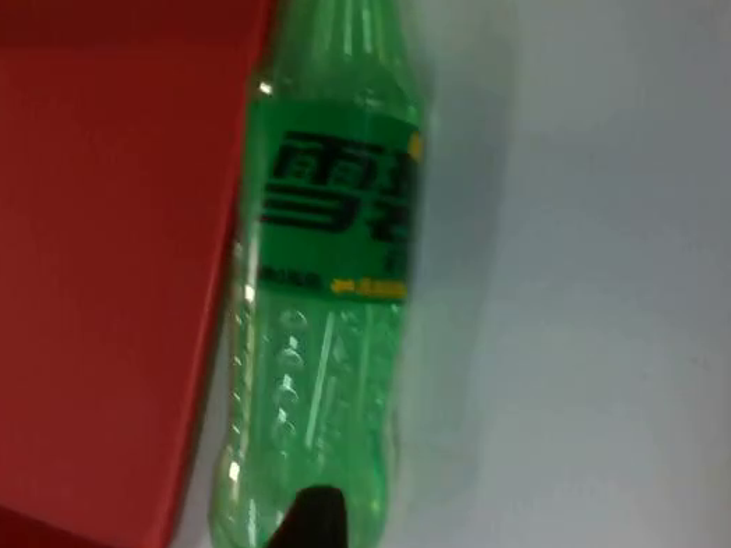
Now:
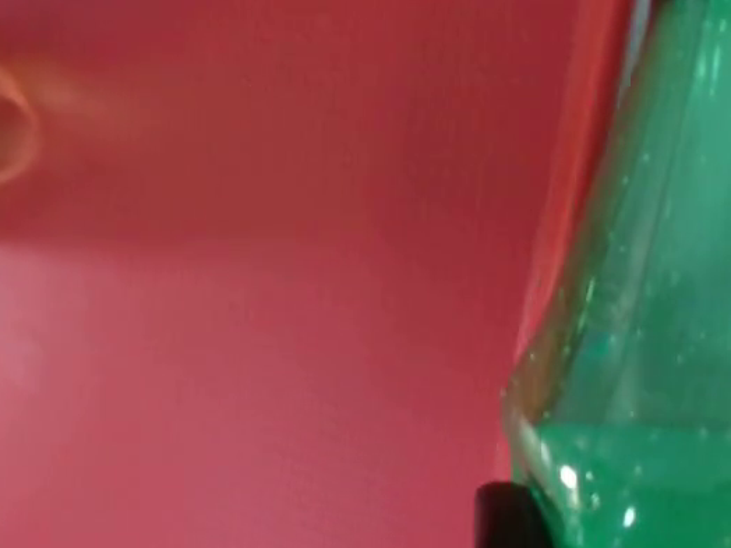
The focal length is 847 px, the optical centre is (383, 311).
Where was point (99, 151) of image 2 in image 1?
out of view
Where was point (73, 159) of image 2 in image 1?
[16, 2]
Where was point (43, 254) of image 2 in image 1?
out of view
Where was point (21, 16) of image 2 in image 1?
out of view
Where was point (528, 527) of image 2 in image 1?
on the gripper
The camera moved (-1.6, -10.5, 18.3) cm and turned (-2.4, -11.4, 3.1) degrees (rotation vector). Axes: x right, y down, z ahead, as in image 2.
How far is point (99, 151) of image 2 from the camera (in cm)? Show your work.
Match in image 1: out of view, so can't triangulate
Depth by eye ≈ 20.0 cm
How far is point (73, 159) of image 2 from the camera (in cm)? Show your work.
Match in image 1: (16, 2)
Lens distortion: small
Without the rotation = (16, 2) rotated by (2.4, 11.4, -3.1) degrees = (183, -2)
Shift in y = -2 - 159 = -161 px
Pixels from centre = -2 - 311 = -313 px
Depth = (focal length × move down - pixels from centre × move ahead) / shift = (847 × (-10.5) - (-313) × 18.3) / (-161) = (-8893.5 - (-5727.9)) / (-161) = -3165.6 / (-161) = 19.7 cm
